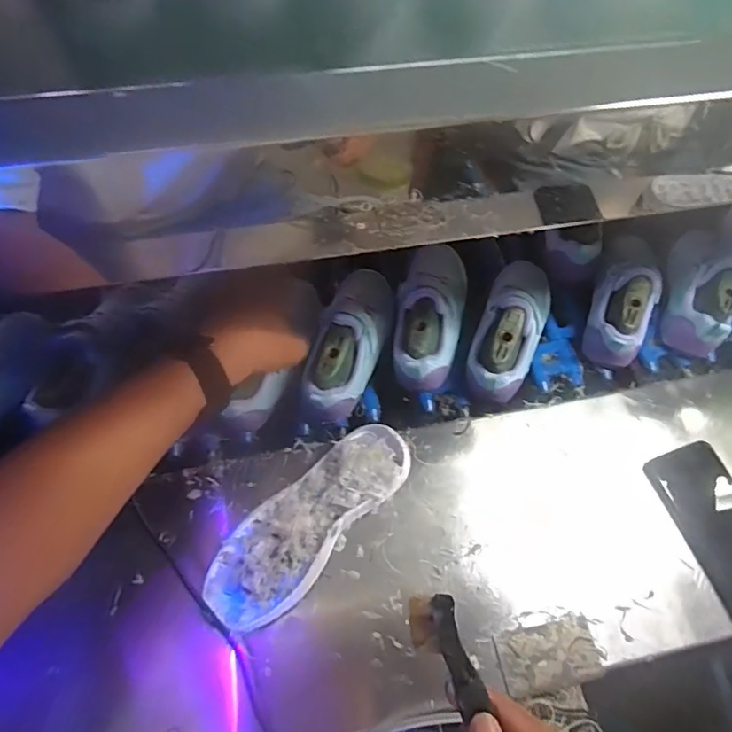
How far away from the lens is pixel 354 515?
0.462 m

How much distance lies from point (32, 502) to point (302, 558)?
217 millimetres

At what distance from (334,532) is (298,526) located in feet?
0.109

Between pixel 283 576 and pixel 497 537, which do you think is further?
pixel 497 537

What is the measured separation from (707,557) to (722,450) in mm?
113

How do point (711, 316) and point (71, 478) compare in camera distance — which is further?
point (711, 316)

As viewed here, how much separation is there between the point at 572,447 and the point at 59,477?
453mm

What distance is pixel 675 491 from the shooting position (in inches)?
19.43

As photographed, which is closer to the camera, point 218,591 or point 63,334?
point 218,591

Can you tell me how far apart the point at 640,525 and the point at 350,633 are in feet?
0.964

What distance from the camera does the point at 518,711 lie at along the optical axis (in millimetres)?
297

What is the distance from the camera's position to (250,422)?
51.7 centimetres

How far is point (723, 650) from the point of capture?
602 millimetres

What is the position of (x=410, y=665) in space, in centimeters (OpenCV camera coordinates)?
(3.7, 24.9, 41.9)

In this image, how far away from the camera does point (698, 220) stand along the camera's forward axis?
2.220ft

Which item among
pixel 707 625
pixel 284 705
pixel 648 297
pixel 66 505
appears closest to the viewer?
pixel 66 505

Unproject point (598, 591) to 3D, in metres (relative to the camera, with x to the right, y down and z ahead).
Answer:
(0.211, 0.205, 0.458)

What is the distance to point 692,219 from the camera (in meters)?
0.681

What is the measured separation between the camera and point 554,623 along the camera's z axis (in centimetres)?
43.8

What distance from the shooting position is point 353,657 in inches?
16.74

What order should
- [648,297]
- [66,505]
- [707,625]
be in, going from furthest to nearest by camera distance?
1. [648,297]
2. [707,625]
3. [66,505]

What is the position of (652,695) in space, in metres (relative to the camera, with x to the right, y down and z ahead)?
(0.402, 0.461, 0.707)

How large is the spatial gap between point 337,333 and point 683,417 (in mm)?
372
